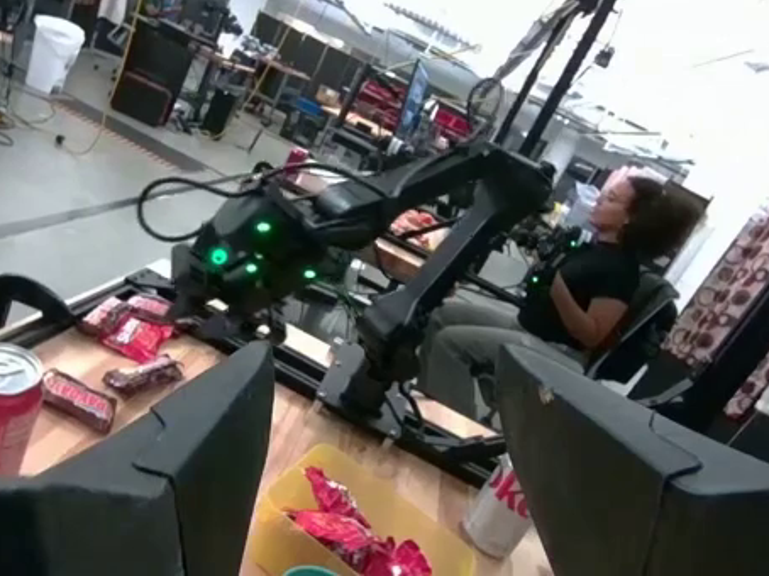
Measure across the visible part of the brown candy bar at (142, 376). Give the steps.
Actual size ≈ 8.7 cm
Endpoints: (109, 387), (178, 365)
Size in pixels = √((178 − 109)² + (387 − 365)²) = 72 px
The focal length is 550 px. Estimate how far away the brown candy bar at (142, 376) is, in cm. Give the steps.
Distance = focal length × actual size / size in pixels = 550 × 8.7 / 72 = 66.5 cm
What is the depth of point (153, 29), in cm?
527.7
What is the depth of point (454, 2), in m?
4.90
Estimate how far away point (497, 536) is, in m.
0.62
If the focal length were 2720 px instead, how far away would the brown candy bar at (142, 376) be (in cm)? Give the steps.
Distance = focal length × actual size / size in pixels = 2720 × 8.7 / 72 = 328.7 cm
